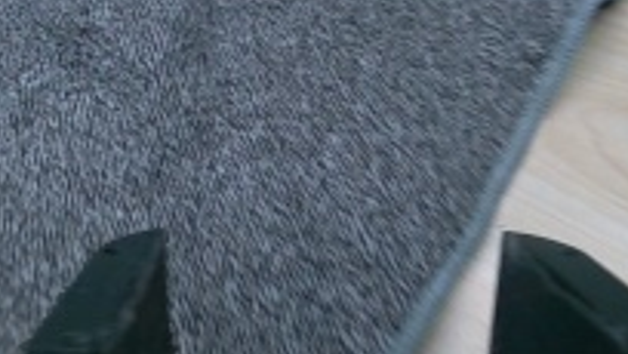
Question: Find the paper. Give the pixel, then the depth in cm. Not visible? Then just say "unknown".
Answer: unknown

